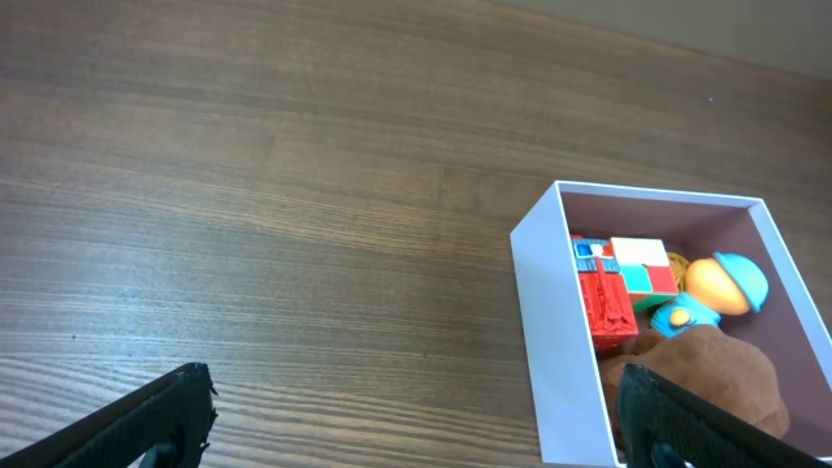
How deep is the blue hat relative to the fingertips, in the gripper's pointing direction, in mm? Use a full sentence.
The blue hat lies ahead of the gripper tips, along the gripper axis, by 209 mm.
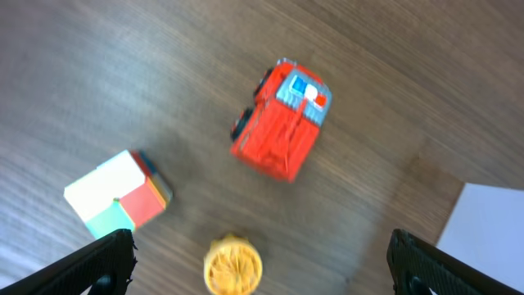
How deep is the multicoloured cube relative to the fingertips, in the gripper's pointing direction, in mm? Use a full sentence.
The multicoloured cube lies ahead of the gripper tips, along the gripper axis, by 79 mm.
